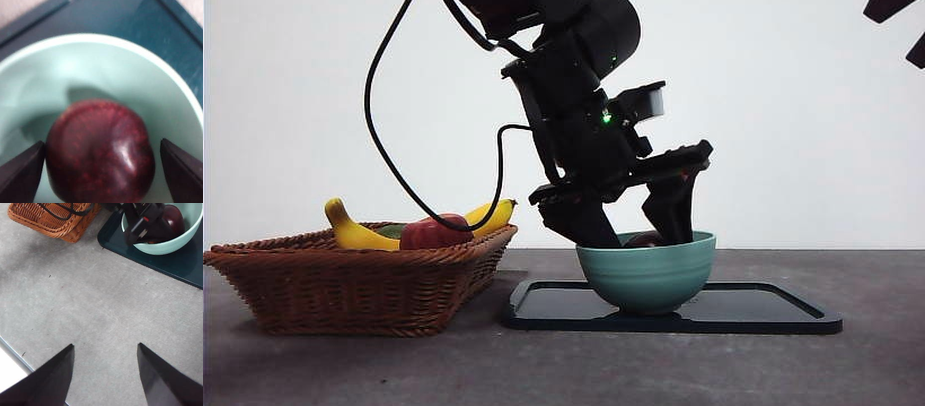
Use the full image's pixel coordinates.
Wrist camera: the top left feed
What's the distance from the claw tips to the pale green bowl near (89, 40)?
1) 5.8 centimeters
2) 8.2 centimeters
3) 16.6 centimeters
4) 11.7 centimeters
1) 5.8 centimeters
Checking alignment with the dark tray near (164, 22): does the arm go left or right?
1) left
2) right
2) right
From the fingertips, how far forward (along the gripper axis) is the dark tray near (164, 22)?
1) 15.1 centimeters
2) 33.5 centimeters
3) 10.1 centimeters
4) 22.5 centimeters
3) 10.1 centimeters
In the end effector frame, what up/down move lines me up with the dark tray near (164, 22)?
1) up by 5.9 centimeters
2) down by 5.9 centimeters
1) up by 5.9 centimeters
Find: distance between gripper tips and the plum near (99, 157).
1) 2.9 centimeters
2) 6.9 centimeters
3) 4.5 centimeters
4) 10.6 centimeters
1) 2.9 centimeters
